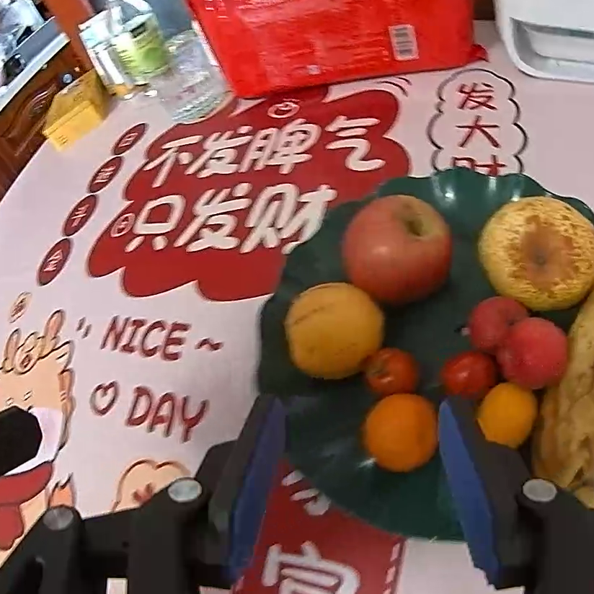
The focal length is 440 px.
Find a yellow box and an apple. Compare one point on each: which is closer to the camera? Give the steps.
Yellow box: pixel (79, 106), depth ≈ 53.9 cm
Apple: pixel (396, 246), depth ≈ 23.8 cm
Comparison: 23.8 < 53.9
Closer: apple
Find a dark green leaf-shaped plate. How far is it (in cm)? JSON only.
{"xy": [324, 444], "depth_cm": 22.8}
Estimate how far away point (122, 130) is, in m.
0.53
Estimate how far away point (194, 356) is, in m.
0.30
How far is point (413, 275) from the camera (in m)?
0.24
